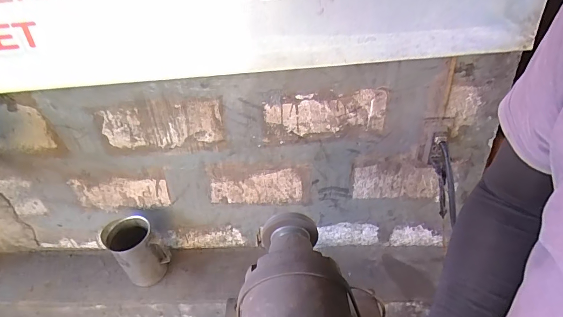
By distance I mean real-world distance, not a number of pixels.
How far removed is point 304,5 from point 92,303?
3.425ft

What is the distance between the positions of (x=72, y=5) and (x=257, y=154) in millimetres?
522

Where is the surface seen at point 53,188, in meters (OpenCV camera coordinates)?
(-0.693, 0.093, 1.029)

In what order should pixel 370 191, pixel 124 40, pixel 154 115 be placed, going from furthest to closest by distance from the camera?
pixel 370 191
pixel 154 115
pixel 124 40

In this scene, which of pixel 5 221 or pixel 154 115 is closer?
pixel 154 115

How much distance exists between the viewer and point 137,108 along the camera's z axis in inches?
34.22

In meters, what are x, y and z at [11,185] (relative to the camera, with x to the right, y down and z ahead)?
(-0.810, 0.080, 1.016)

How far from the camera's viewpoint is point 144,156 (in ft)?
3.064

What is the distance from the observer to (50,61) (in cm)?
73.7

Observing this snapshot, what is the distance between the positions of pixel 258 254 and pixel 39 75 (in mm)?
770

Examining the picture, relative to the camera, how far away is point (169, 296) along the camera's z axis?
101.4cm

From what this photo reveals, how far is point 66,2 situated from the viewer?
66.4cm

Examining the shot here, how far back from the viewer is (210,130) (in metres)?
0.892

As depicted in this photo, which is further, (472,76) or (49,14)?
(472,76)

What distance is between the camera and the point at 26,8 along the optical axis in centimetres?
66.4

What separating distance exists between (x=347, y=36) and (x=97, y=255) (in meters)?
1.054

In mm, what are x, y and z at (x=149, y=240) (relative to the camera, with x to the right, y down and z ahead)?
(-377, 233, 967)

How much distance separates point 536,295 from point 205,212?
0.894 metres

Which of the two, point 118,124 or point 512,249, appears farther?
point 118,124

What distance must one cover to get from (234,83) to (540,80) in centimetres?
63.2

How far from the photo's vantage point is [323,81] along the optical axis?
0.793 metres

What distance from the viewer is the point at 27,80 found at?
75.7 cm

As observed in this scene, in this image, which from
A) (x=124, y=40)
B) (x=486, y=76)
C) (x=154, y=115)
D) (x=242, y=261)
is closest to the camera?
(x=124, y=40)
